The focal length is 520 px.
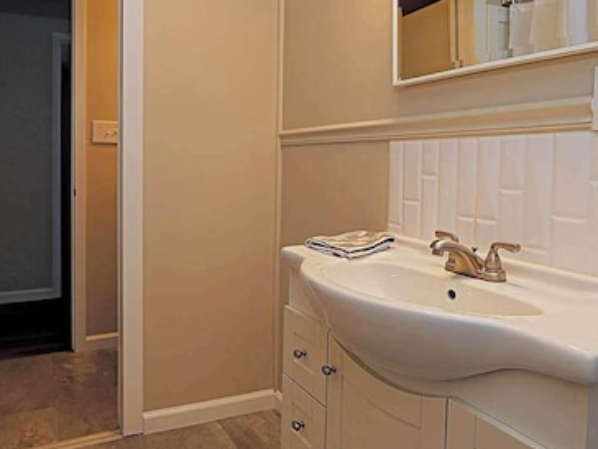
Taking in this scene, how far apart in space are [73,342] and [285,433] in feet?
6.10

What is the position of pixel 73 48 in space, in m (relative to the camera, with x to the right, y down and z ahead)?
(-1.24, -0.96, 2.69)

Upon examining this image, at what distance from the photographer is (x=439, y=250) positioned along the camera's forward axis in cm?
119

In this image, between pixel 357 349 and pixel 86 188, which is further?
pixel 86 188

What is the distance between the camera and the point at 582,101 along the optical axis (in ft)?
3.46

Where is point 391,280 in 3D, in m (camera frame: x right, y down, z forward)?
(0.22, 0.13, 1.31)

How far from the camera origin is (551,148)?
3.65ft

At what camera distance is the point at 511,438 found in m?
0.82

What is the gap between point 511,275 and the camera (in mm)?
1205

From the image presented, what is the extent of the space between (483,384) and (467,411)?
6 cm

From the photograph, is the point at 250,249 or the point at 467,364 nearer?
the point at 467,364

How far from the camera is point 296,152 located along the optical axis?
83.4 inches

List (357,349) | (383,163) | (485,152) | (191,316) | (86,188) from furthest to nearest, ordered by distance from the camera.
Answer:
(86,188) > (191,316) > (383,163) > (485,152) > (357,349)

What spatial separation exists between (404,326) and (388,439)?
1.11 feet

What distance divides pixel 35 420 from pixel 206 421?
0.70 metres

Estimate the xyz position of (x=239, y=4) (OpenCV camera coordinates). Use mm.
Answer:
(-250, -909, 2070)

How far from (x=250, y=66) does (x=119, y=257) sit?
0.94 metres

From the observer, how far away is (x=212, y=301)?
2.17m

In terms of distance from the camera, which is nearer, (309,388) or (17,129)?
(309,388)

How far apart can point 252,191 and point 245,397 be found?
2.88 feet

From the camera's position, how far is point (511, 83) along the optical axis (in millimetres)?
1210

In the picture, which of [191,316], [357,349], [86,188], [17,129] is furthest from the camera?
[17,129]

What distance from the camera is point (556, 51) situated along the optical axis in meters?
1.09
